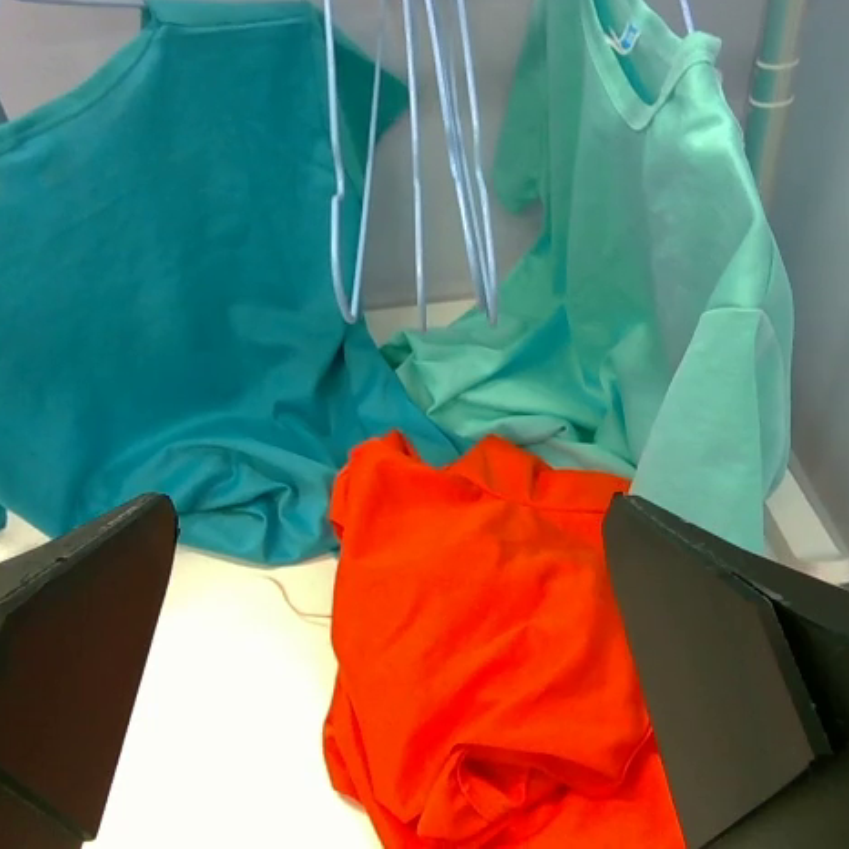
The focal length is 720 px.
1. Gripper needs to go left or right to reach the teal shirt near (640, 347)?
right
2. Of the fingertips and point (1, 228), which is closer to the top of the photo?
point (1, 228)
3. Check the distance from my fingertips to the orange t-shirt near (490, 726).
approximately 26.1 centimetres
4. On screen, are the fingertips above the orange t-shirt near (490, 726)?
yes
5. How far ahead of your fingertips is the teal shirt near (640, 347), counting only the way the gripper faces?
approximately 28.8 centimetres
